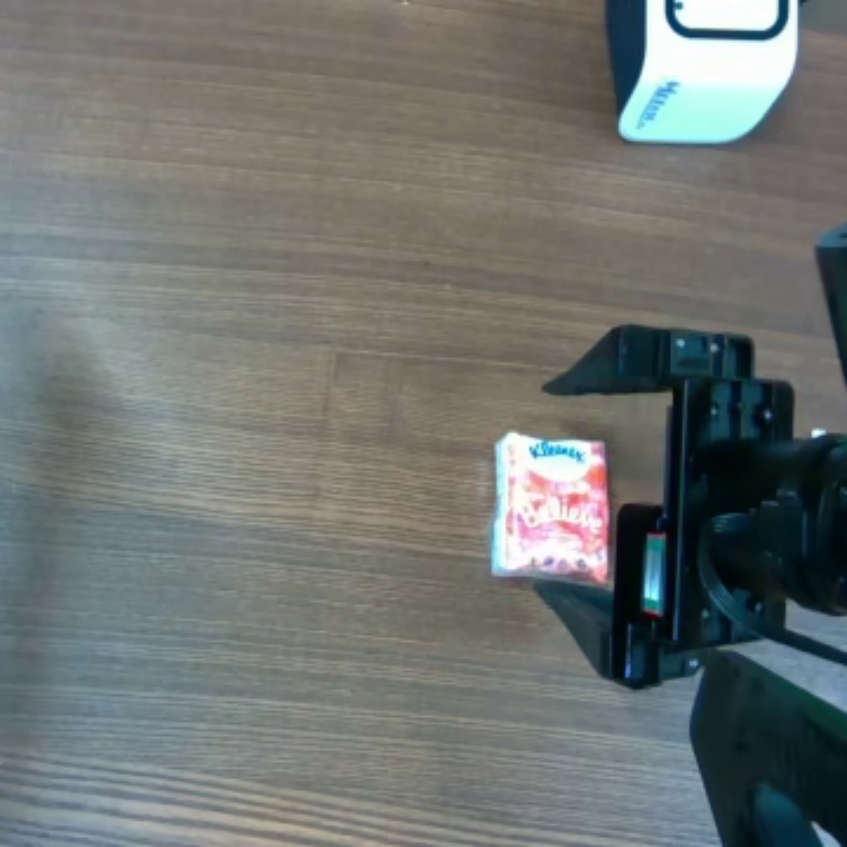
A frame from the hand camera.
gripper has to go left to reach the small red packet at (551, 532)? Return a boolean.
false
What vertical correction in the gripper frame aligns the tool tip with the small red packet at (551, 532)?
down by 134 mm
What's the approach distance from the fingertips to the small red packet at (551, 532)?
approximately 234 mm
